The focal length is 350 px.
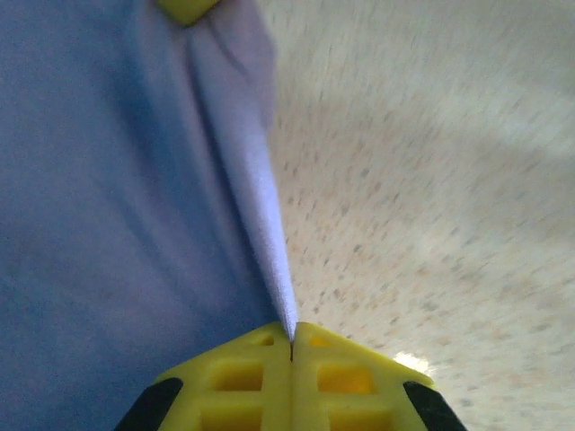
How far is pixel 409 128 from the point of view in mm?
216

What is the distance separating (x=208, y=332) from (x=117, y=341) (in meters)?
0.032

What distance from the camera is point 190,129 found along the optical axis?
162mm

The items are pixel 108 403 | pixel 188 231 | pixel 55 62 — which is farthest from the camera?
pixel 55 62

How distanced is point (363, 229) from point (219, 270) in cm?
7.6

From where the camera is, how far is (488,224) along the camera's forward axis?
193 millimetres

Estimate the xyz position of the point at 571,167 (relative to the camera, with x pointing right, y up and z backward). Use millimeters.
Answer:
(188, 31, -229)

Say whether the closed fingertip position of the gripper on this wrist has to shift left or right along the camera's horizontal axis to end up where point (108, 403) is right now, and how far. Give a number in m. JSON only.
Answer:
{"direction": "left", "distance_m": 0.061}

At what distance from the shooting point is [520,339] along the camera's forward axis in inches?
6.44

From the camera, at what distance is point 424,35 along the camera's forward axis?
0.877 ft

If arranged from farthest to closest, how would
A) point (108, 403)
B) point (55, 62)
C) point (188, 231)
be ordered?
point (55, 62) > point (188, 231) > point (108, 403)

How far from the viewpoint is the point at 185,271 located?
5.46 inches

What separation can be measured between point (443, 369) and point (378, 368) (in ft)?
0.338

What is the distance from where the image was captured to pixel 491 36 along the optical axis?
286mm

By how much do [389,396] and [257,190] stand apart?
4.54 inches

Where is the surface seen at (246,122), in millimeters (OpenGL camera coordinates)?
(-21, 48, -183)

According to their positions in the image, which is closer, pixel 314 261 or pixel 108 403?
pixel 108 403

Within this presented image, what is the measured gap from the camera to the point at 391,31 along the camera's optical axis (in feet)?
0.858

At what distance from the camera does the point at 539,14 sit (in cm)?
31.8

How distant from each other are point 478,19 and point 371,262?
258mm

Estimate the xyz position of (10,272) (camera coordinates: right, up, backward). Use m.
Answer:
(-0.104, -0.022, -0.129)

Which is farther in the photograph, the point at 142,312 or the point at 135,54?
the point at 135,54

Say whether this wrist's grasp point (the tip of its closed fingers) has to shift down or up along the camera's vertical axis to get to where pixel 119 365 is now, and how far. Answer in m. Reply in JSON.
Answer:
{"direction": "down", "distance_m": 0.018}

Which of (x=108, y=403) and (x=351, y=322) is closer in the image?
(x=108, y=403)

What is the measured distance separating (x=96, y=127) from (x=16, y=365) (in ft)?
0.344

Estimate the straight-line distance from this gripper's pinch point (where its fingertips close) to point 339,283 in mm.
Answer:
71

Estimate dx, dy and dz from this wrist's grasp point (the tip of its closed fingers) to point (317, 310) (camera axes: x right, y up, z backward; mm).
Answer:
(12, -7, -60)
